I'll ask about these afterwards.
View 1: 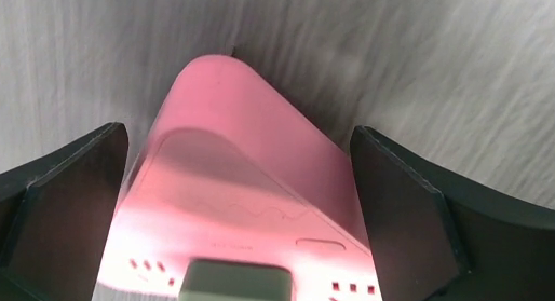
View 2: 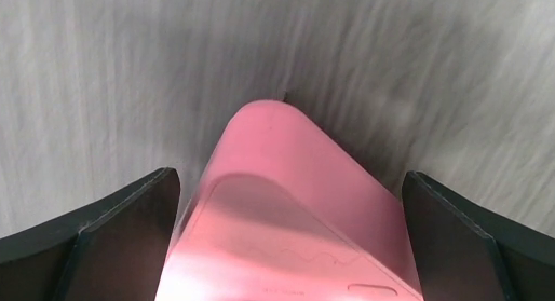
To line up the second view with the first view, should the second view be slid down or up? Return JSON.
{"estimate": "up"}
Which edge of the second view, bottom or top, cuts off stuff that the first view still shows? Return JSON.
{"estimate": "bottom"}
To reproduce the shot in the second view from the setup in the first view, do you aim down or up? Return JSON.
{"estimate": "up"}
